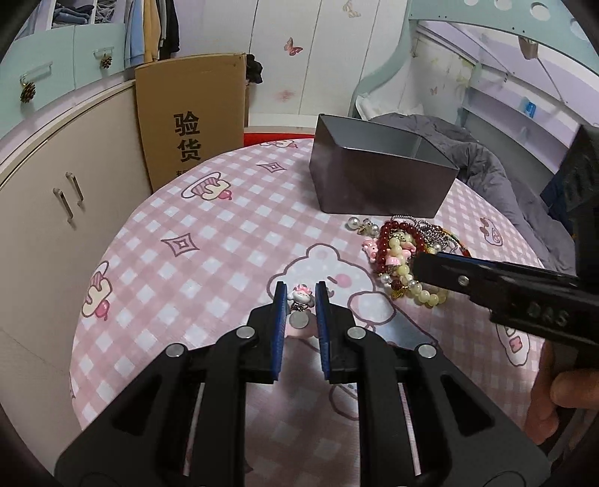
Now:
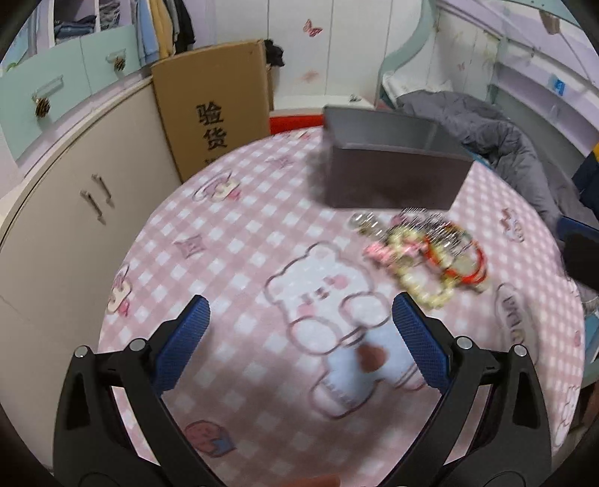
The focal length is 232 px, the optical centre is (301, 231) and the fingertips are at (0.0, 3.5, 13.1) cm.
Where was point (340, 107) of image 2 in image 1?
[334, 116]
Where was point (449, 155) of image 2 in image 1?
[436, 164]
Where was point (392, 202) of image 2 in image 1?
[381, 209]
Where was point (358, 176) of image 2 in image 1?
[353, 181]
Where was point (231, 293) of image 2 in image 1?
[231, 294]
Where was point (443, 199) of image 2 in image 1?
[428, 207]
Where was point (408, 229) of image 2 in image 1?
[404, 232]
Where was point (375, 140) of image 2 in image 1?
[369, 147]
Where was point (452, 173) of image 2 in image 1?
[438, 181]
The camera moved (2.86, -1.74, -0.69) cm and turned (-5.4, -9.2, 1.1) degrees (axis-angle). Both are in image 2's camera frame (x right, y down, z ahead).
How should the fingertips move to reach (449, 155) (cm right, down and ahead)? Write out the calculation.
In image 1: (436, 164)
Lens distortion: large, but it mostly cancels out here
Without the rotation = (436, 164) rotated by (5.4, 9.2, -1.1) degrees = (496, 126)
Parallax in x = 496 - 449 = 47 px
Pixels from centre = 496 - 301 = 195 px
Depth = (focal length · move right - pixels from centre · move ahead) / parallax = (232 · 2.86 - 195 · (-0.69)) / 47 = (663.52 - (-134.55)) / 47 = 798.07 / 47 = 17.0 cm
Right of the camera ≈ 13.3 cm
Down from the camera ≈ -6.8 cm
From the fingertips = (right, down, depth) - fingertips = (13.3, -6.8, 17.0) - (0.0, 3.5, 13.1) = (13.3, -10.3, 3.9) cm
Is that point where the fingertips would close? no
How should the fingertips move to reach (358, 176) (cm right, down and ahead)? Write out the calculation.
In image 1: (353, 181)
Lens distortion: small
Without the rotation = (353, 181) rotated by (5.4, 9.2, -1.1) degrees = (395, 153)
Parallax in x = 395 - 358 = 37 px
Pixels from centre = 395 - 301 = 94 px
Depth = (focal length · move right - pixels from centre · move ahead) / parallax = (232 · 2.86 - 94 · (-0.69)) / 37 = (663.52 - (-64.86)) / 37 = 728.38 / 37 = 19.7 cm
Right of the camera ≈ 5.0 cm
Down from the camera ≈ -4.8 cm
From the fingertips = (right, down, depth) - fingertips = (5.0, -4.8, 19.7) - (0.0, 3.5, 13.1) = (5.0, -8.3, 6.6) cm
Is that point where the fingertips would close? no
